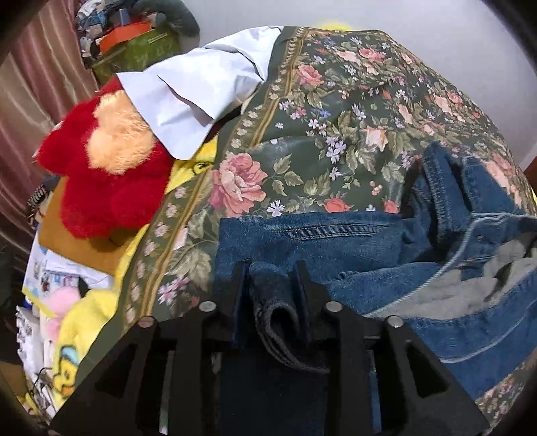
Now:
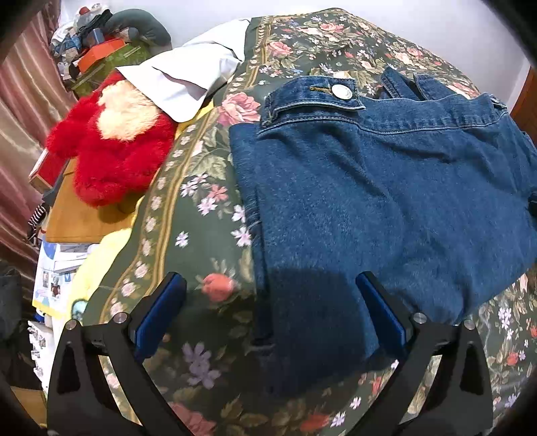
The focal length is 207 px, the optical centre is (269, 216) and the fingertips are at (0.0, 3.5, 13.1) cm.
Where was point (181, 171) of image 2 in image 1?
[161, 266]
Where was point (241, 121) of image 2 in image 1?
[238, 203]
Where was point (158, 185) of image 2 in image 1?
[138, 270]
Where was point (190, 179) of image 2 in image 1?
[169, 280]
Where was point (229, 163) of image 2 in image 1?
[214, 269]
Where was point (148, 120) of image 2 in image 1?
[141, 152]
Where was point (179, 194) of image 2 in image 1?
[156, 298]
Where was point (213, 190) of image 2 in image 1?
[193, 304]
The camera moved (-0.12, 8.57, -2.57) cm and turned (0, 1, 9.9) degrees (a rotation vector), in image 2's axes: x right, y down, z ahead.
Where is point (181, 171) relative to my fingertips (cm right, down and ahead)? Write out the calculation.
Match in image 1: (161, 266)
Lens distortion: too large to triangulate
Depth by eye ≈ 15.5 cm
Right of the camera ≈ -7.1 cm
Down from the camera ≈ -3.6 cm
From the fingertips = (right, down, depth) - fingertips = (-7.1, -3.6, 15.5) - (0.0, 3.5, 13.1) = (-7.1, -7.1, 2.4) cm
Is that point where the fingertips would close? no
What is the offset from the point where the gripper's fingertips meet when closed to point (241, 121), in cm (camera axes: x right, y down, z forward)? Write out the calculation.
Match in image 1: (238, 203)
Lens distortion: too large to triangulate
Depth by eye ≈ 18.7 cm
Right of the camera ≈ -2.7 cm
Down from the camera ≈ -9.3 cm
From the fingertips = (right, down, depth) - fingertips = (-2.7, -9.3, 18.7) - (0.0, 3.5, 13.1) = (-2.7, -12.8, 5.6) cm
Is that point where the fingertips would close? no
